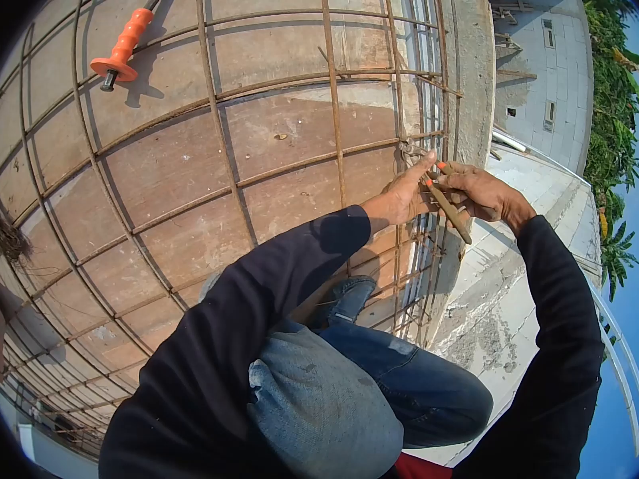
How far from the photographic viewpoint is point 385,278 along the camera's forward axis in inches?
26.26

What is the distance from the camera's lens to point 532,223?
0.227 m

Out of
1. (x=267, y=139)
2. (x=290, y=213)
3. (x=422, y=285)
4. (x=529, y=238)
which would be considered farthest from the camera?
(x=422, y=285)

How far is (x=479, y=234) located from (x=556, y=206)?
4.865 ft

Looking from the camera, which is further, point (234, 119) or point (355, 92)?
point (355, 92)

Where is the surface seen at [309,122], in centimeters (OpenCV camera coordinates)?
(-1.8, -18.8, 36.4)

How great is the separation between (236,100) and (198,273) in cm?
28.9

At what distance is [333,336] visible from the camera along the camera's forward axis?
49.2 cm

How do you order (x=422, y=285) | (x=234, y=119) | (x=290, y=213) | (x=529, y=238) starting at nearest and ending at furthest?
(x=529, y=238) → (x=234, y=119) → (x=290, y=213) → (x=422, y=285)

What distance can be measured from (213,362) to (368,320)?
64.5cm

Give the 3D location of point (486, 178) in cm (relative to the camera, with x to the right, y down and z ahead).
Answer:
(22.9, -8.6, 27.5)

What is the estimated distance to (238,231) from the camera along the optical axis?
39.3 cm

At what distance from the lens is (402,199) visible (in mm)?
361

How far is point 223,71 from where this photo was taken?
10.44 inches

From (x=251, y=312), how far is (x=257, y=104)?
0.929 feet

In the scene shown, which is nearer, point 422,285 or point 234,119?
point 234,119

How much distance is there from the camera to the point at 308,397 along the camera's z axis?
0.418ft

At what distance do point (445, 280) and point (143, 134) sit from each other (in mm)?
796

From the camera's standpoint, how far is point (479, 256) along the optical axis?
129.8 cm

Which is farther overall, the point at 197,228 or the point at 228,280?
the point at 197,228

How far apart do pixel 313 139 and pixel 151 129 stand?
0.840 ft

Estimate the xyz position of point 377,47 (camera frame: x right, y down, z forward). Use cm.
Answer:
(9.6, -34.9, 33.6)

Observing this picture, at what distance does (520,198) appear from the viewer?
0.241 metres
